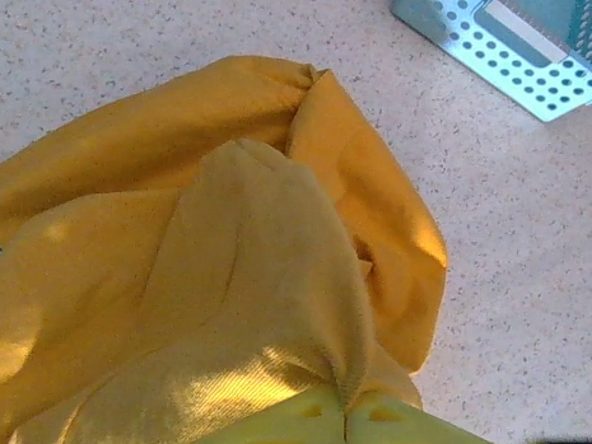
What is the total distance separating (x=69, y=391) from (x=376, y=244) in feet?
0.597

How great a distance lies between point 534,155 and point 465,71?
0.340 ft

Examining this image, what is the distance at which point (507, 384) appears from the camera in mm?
373

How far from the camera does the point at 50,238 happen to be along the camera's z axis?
244 mm

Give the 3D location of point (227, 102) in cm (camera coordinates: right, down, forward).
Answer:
(-3.7, -6.5, 27.3)

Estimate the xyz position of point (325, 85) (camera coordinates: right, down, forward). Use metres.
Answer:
(0.016, -0.074, 0.270)

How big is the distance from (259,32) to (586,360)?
38.8 centimetres

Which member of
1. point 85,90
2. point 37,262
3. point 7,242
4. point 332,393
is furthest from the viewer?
point 85,90

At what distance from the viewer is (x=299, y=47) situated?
1.319 ft

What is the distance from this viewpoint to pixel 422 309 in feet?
1.049

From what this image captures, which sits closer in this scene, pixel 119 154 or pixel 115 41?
pixel 119 154

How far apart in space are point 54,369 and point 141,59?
0.709 feet

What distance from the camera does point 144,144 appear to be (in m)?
0.275

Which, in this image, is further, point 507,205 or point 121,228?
point 507,205

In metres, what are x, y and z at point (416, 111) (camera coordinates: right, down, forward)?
(0.105, -0.096, 0.424)

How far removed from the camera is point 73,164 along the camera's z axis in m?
0.266

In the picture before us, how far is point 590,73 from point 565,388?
263 millimetres

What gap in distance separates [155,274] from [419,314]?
169mm

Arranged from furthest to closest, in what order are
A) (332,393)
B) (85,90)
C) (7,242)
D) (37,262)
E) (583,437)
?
(583,437), (85,90), (7,242), (37,262), (332,393)

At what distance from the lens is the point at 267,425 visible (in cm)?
7.5

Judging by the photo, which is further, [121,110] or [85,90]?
[85,90]

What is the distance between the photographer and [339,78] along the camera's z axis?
40.6 centimetres

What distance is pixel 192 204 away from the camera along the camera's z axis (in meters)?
0.232
